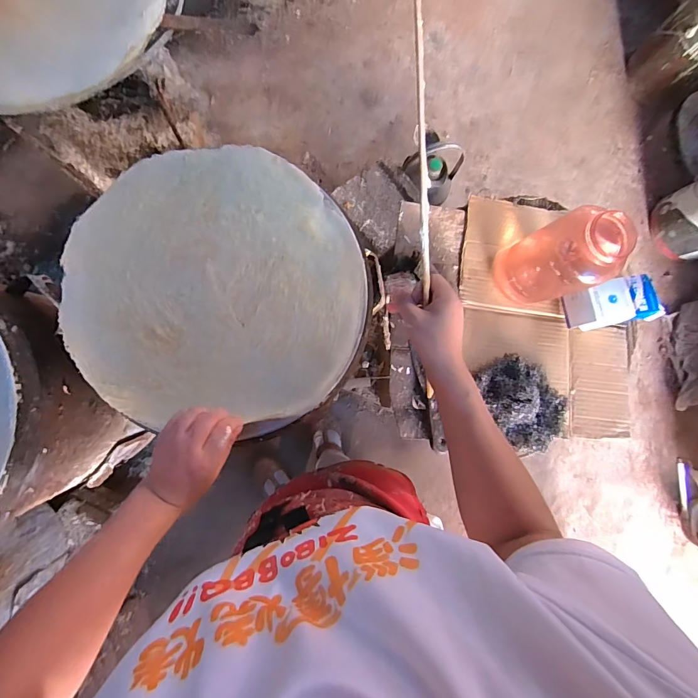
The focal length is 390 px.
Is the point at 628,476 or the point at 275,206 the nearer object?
the point at 275,206

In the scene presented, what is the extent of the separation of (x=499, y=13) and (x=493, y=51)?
18.6 centimetres

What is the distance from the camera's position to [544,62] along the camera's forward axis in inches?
66.12

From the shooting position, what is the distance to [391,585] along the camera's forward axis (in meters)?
0.254

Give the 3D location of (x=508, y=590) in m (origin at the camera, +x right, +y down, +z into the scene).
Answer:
(0.094, 0.142, 0.230)

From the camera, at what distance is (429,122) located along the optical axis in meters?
1.541

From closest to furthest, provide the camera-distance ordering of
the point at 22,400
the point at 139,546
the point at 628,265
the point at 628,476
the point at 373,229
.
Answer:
1. the point at 139,546
2. the point at 22,400
3. the point at 373,229
4. the point at 628,476
5. the point at 628,265

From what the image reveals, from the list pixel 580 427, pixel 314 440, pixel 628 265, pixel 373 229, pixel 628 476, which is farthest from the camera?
pixel 628 265

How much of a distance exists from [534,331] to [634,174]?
1585 millimetres

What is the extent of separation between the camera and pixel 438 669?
0.652ft

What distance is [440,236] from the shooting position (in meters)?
0.663

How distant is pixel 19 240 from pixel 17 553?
1.030m

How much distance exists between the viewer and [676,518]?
4.809 feet

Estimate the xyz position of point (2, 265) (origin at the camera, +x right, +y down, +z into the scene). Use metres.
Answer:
(-1.130, -0.273, 1.271)

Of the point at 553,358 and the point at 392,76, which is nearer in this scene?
the point at 553,358

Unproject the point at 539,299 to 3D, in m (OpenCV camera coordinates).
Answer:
(0.312, -0.082, 0.638)

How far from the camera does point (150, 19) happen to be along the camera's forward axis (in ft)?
1.636

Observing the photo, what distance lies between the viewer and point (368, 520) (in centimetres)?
32.0

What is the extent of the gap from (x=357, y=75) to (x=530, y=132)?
0.743 metres

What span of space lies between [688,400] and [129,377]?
6.547 ft

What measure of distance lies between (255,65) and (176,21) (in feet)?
3.574

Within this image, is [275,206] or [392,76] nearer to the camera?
[275,206]

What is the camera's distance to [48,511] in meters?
0.890
